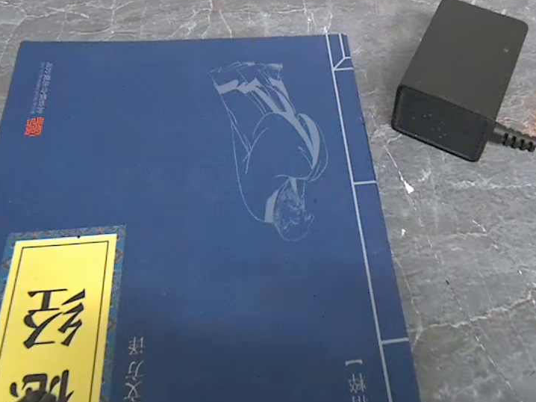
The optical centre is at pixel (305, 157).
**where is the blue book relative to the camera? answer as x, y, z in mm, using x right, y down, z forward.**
(-38, 41, 149)

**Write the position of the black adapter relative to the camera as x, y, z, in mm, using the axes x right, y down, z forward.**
(57, -26, 179)

